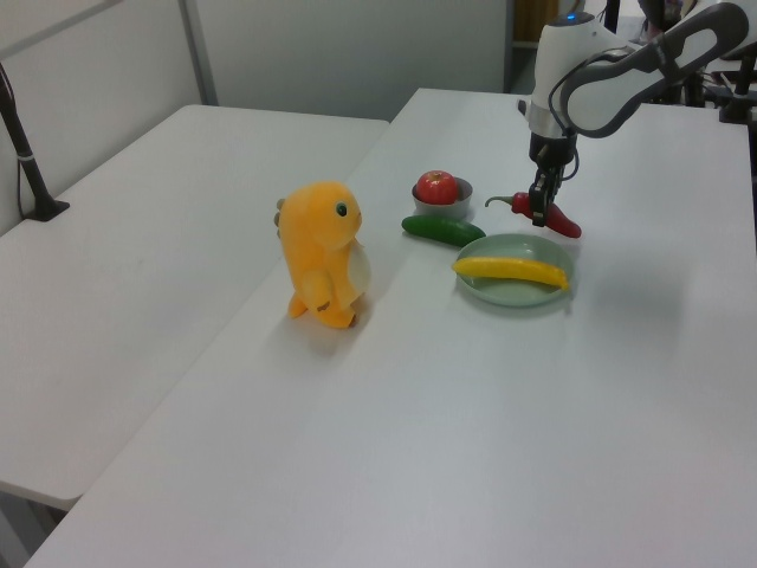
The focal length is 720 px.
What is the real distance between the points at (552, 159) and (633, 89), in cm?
23.1
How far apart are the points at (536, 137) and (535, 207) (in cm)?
12.3
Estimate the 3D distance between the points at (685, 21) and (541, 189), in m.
0.353
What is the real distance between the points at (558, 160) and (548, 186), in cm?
5.5
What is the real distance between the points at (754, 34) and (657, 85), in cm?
12.4
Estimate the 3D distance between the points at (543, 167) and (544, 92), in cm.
13.0
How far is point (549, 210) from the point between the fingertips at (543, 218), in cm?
2.1
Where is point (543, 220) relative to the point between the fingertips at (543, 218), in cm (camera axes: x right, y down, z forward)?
-0.6, 0.7, -2.7
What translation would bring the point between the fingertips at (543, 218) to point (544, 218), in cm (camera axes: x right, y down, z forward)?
-0.5, 0.3, -3.1
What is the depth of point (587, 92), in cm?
99.8
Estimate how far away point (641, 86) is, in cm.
96.6
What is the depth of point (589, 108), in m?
1.003
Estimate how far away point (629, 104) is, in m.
0.987
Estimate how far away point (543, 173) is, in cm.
121.2
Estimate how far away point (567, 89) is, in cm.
102.6
